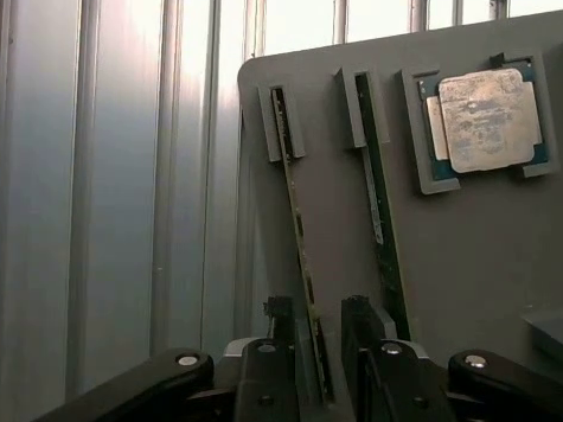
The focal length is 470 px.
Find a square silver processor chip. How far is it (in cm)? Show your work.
Pixel: (490, 115)
Edge pixels: (482, 71), (498, 167)
Span in the image = sqrt((498 - 482)^2 + (167 - 71)^2) = 97 px
Physical span ≈ 4.3 cm
Distance = focal length * physical span / span in the image = 470 * 4.3 / 97 = 20.8 cm
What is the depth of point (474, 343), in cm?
21.7
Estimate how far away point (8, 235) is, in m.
0.221
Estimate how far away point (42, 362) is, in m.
0.219
